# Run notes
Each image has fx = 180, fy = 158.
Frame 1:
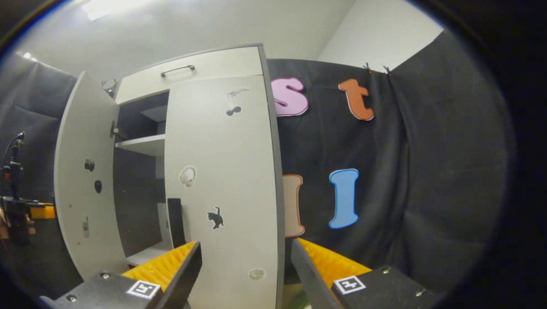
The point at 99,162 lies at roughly 12.4 in from the camera.
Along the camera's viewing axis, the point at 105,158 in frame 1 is 13.5 in out.
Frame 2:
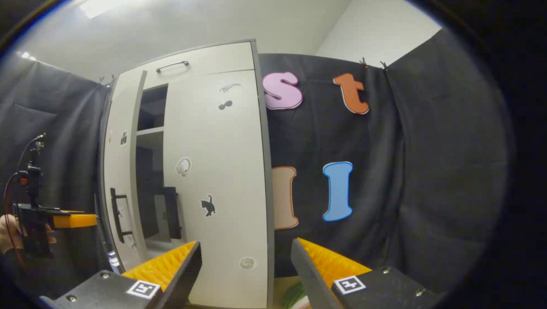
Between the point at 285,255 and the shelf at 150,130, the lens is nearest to the shelf at 150,130.
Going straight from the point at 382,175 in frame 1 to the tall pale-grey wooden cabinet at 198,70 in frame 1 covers 37.5 in.
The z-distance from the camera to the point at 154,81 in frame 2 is 16.6 in.
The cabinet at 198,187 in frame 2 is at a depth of 14.7 in.
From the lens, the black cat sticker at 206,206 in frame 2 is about 14.4 in away.
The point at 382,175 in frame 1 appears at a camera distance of 31.7 in.
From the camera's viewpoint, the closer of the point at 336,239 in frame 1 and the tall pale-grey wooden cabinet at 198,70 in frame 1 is the tall pale-grey wooden cabinet at 198,70 in frame 1.
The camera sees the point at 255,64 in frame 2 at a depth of 17.9 in.
